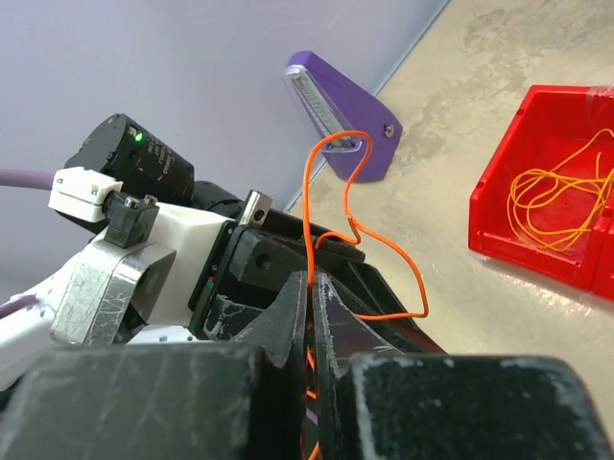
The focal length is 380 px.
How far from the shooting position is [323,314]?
97 mm

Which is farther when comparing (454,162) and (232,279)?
(454,162)

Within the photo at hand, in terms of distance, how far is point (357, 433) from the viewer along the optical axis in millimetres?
31

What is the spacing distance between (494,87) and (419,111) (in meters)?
0.11

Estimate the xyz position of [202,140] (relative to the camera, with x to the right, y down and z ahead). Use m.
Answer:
(-0.180, -0.154, 0.607)

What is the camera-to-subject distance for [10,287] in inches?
22.35

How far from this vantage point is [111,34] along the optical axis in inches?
18.99

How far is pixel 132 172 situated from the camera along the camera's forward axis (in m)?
0.20

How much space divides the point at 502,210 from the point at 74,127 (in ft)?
1.83

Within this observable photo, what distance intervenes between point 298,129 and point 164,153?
48.8 cm

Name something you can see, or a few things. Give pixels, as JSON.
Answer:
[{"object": "single orange cable", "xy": [306, 205]}]

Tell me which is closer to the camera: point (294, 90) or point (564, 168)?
point (564, 168)

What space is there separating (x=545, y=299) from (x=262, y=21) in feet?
1.75

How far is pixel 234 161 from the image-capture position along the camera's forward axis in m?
0.65

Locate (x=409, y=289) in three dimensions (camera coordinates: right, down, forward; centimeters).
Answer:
(11.9, 6.8, 47.6)

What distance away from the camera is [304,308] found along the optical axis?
0.339 ft

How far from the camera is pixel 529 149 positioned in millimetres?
410
